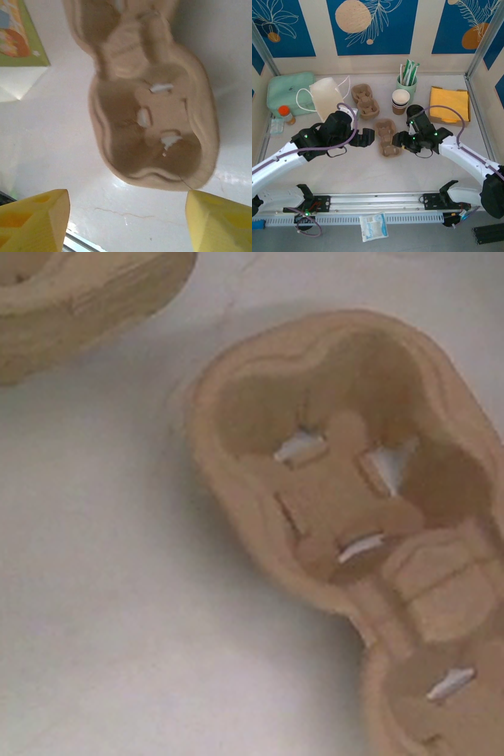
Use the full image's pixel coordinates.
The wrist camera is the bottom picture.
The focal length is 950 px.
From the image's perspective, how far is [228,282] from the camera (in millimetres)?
403

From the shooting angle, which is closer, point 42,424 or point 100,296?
point 100,296

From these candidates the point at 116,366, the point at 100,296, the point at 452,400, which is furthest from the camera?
the point at 116,366

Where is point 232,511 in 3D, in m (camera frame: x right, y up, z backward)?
(-0.005, -0.003, -0.320)

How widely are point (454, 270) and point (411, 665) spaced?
7.69 inches

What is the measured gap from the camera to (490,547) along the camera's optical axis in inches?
12.86

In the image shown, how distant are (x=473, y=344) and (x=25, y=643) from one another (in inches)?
8.68

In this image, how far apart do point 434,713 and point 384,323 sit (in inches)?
5.70

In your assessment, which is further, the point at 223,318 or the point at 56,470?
the point at 223,318

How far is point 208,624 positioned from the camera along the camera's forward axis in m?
0.345

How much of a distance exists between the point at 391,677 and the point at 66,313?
151mm

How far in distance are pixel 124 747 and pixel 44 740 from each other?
0.025 m

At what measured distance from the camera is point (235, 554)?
0.357m

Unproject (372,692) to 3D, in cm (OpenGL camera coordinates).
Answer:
(3.9, -6.1, -30.2)

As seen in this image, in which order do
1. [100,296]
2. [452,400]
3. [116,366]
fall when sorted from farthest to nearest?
[116,366]
[452,400]
[100,296]

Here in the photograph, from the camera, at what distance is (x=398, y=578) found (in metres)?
0.316

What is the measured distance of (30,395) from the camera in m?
0.370

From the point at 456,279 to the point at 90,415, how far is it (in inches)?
6.76

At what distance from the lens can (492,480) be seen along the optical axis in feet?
1.107

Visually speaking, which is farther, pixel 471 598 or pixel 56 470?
pixel 56 470

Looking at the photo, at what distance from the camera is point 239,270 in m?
0.406

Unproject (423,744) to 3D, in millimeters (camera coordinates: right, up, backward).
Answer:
(55, -78, -301)

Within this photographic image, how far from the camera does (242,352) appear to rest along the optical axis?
339 mm
